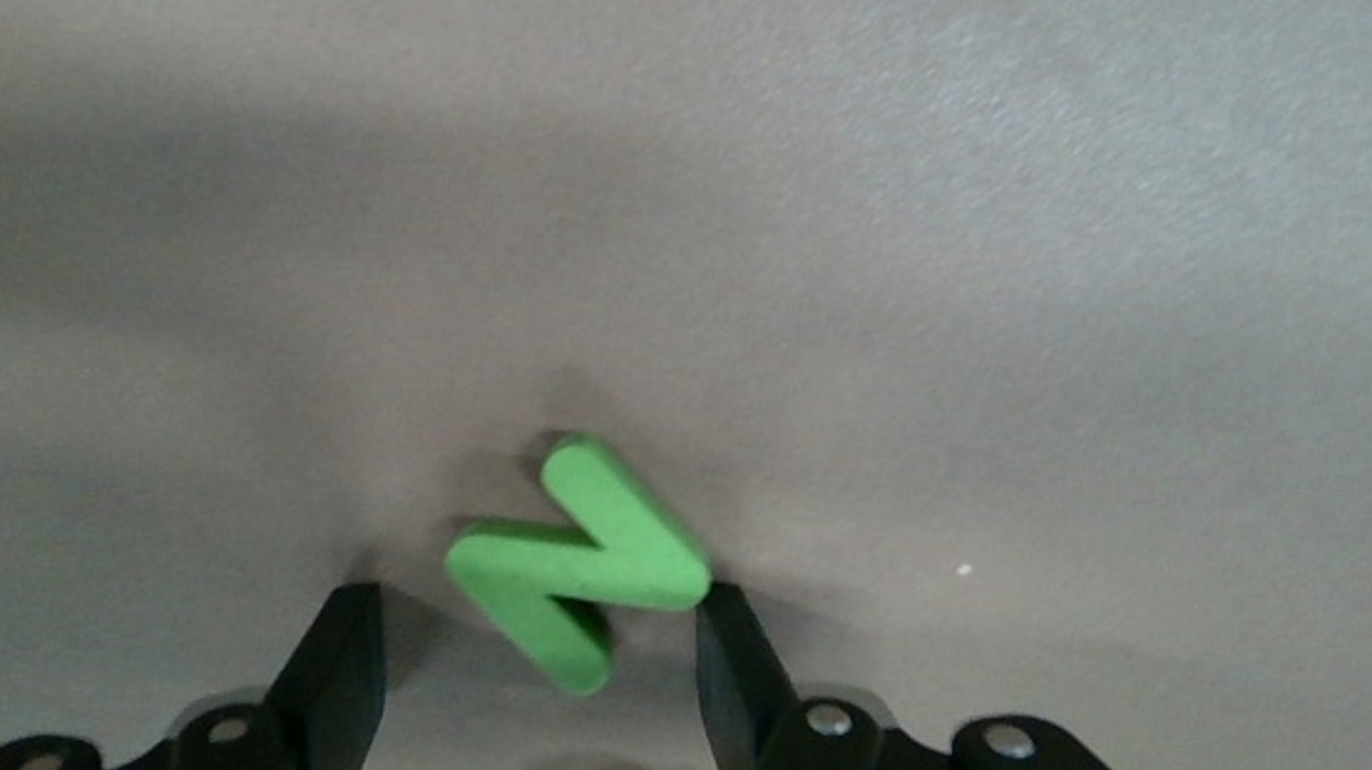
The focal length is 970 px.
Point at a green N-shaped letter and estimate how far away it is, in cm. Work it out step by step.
Position in the image: (580, 565)
Edges: (504, 637), (653, 497)
Size in the image = √((653 - 504)² + (637 - 497)²) = 204 px
Physical size ≈ 3.2 cm
Depth = focal length · physical size / size in the image = 970 · 3.2 / 204 = 15.2 cm
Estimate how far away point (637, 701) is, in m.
0.156
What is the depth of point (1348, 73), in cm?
14.0
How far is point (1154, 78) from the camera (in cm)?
14.1
